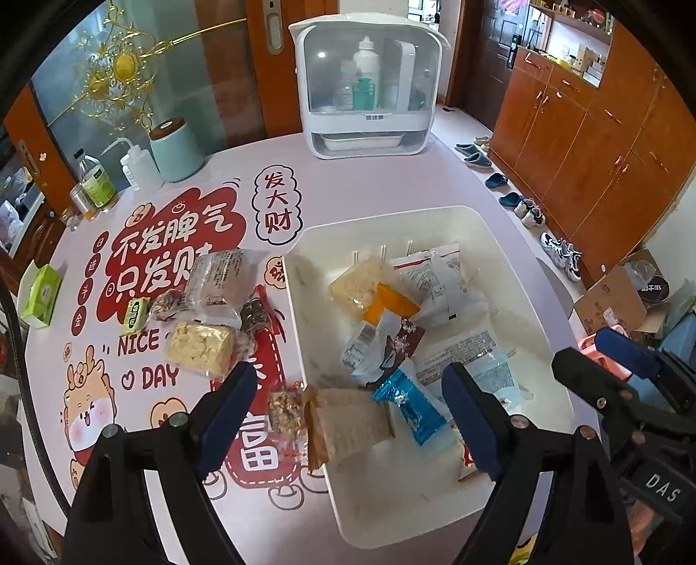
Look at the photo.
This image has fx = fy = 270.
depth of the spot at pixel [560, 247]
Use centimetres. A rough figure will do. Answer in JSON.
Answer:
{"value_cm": 120}
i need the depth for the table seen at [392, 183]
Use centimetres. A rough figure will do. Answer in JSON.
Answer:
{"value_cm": 45}
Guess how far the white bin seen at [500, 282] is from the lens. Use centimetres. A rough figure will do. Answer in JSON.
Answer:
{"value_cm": 28}
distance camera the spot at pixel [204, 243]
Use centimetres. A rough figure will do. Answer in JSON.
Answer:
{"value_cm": 39}
